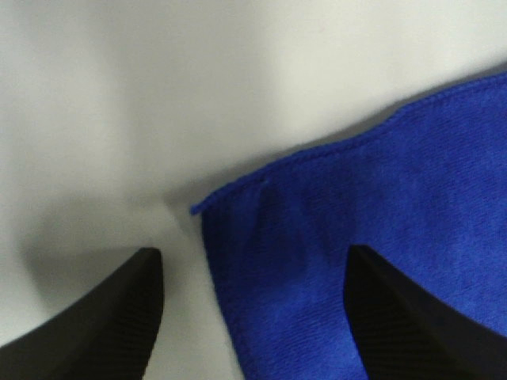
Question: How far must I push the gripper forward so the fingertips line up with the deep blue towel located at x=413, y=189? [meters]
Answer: 0.020 meters

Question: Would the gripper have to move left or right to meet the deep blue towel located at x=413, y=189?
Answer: Right

